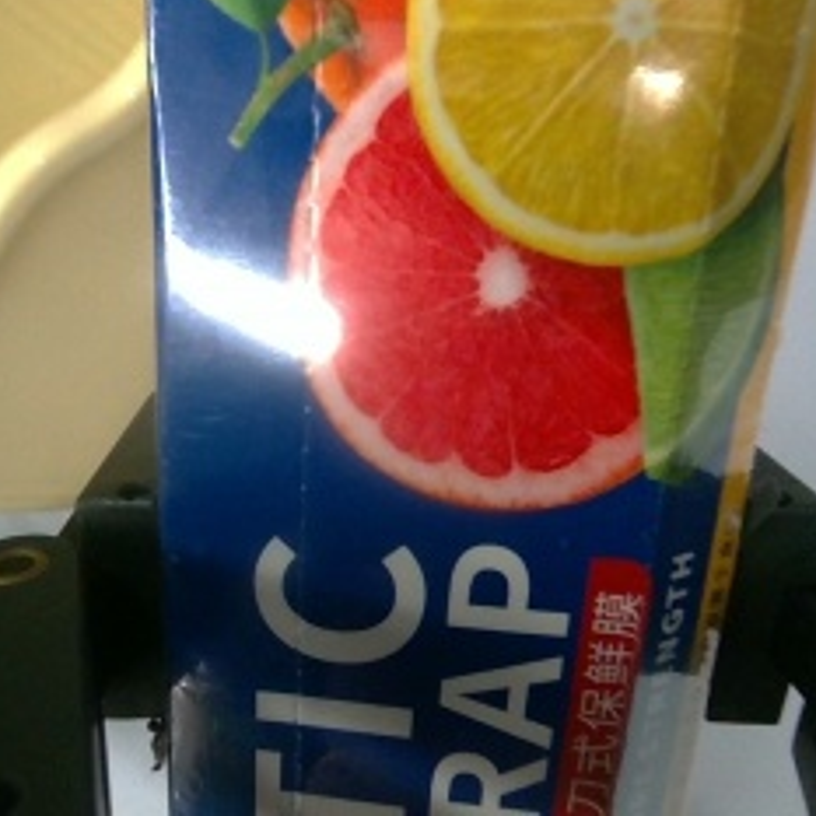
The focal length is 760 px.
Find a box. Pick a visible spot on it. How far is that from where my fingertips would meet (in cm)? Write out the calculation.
Where the fingertips would meet: pixel (398, 439), depth ≈ 11.2 cm
Box: pixel (481, 162), depth ≈ 4.6 cm
Ahead = object depth - fingertip depth = 4.6 - 11.2 = -6.6 cm
Right of the fingertips ≈ 0.0 cm
Down from the fingertips ≈ -2.1 cm
Distance = √(ahead² + right² + down²) = √((-6.6)² + 0.0² + (-2.1)²) = 6.9 cm
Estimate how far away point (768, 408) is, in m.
0.243
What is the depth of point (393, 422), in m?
0.051
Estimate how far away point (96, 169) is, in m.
0.205
